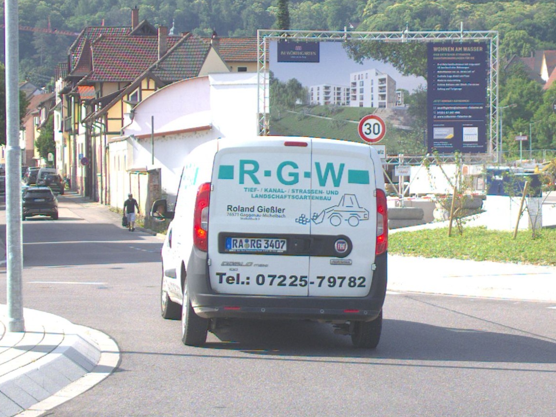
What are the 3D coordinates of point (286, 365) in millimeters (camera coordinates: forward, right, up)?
(13363, 70, -1255)

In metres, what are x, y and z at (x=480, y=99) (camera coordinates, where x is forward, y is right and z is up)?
(45.21, 5.51, 2.94)

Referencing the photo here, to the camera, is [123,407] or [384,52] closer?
[123,407]

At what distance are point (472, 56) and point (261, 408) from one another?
116ft

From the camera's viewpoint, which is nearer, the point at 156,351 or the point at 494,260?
the point at 156,351

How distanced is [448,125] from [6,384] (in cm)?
3523

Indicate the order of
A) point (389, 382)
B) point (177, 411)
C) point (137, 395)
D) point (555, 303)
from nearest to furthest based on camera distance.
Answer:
point (177, 411) → point (137, 395) → point (389, 382) → point (555, 303)

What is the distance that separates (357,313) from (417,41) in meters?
31.8

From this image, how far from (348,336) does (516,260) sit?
12440 mm

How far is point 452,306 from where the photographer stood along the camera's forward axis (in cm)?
2068

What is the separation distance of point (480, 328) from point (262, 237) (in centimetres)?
456

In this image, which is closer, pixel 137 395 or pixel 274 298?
pixel 137 395

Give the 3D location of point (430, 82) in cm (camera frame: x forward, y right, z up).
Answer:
(4509, 415, 339)

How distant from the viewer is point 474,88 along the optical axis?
45.2 metres

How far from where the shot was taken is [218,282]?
45.1 feet

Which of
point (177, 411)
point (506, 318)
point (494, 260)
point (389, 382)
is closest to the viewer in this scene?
point (177, 411)

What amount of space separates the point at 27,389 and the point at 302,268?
3.65 meters

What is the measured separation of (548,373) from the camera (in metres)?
13.4

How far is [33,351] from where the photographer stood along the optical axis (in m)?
12.7

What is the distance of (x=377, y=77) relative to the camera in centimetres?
4490

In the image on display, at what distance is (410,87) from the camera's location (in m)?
45.0

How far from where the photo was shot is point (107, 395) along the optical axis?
11160 mm

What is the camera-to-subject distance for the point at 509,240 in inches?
1211
